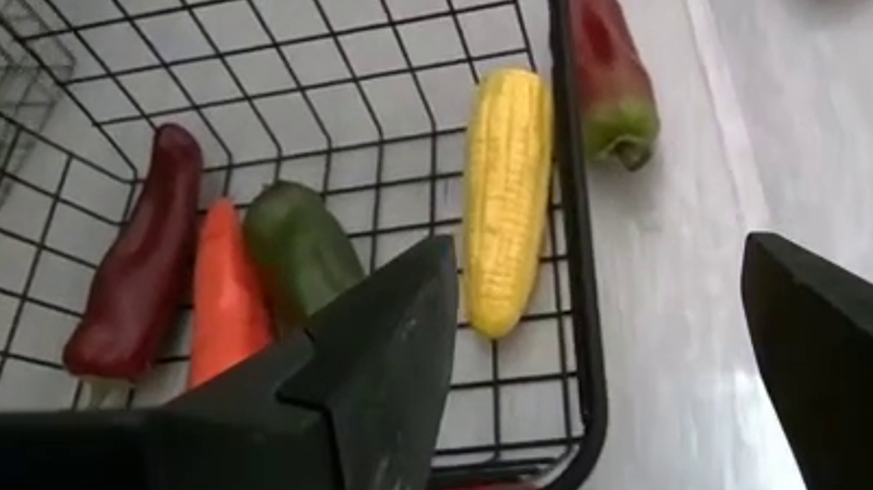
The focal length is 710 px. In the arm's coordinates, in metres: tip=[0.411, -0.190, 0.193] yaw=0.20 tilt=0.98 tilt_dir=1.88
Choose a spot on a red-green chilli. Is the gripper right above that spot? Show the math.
Red-green chilli: pixel (606, 57)
Spot straight below the gripper: (643, 485)
Error right in the picture ≈ -0.002 m
Error up in the picture ≈ 0.172 m
Picture right, in the arm's axes = (cos(yaw), sin(yaw)) = (cos(0.20), sin(0.20)) = (0.980, 0.199)
Picture up, in the arm's axes = (-sin(yaw), cos(yaw)) = (-0.199, 0.980)
Move = error right × picture right + error up × picture up = -0.002 × (0.980, 0.199) + 0.172 × (-0.199, 0.980) = (-0.036, 0.168) m
Goal = tip + move = (0.411, -0.190) + (-0.036, 0.168) = (0.375, -0.022) m
Length of the move = √((-0.036)² + 0.168²) = 0.172 m
Lined up (within 0.02 m)? 0.172 ≥ 0.02, so no
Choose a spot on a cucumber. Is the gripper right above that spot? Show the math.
Cucumber: pixel (301, 251)
Spot straight below the gripper: (643, 485)
Error right in the picture ≈ -0.135 m
Error up in the picture ≈ 0.088 m
Picture right, in the arm's axes = (cos(yaw), sin(yaw)) = (cos(0.20), sin(0.20)) = (0.980, 0.199)
Picture up, in the arm's axes = (-sin(yaw), cos(yaw)) = (-0.199, 0.980)
Move = error right × picture right + error up × picture up = -0.135 × (0.980, 0.199) + 0.088 × (-0.199, 0.980) = (-0.150, 0.059) m
Goal = tip + move = (0.411, -0.190) + (-0.150, 0.059) = (0.261, -0.131) m
Length of the move = √((-0.150)² + 0.059²) = 0.161 m
Lined up (within 0.02 m)? 0.161 ≥ 0.02, so no
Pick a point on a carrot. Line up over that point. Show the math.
Carrot: pixel (223, 305)
Spot straight below the gripper: (643, 485)
Error right in the picture ≈ -0.169 m
Error up in the picture ≈ 0.067 m
Picture right, in the arm's axes = (cos(yaw), sin(yaw)) = (cos(0.20), sin(0.20)) = (0.980, 0.199)
Picture up, in the arm's axes = (-sin(yaw), cos(yaw)) = (-0.199, 0.980)
Move = error right × picture right + error up × picture up = -0.169 × (0.980, 0.199) + 0.067 × (-0.199, 0.980) = (-0.179, 0.032) m
Goal = tip + move = (0.411, -0.190) + (-0.179, 0.032) = (0.232, -0.158) m
Length of the move = √((-0.179)² + 0.032²) = 0.182 m
Lined up before the move (within 0.02 m)? 0.182 ≥ 0.02, so no
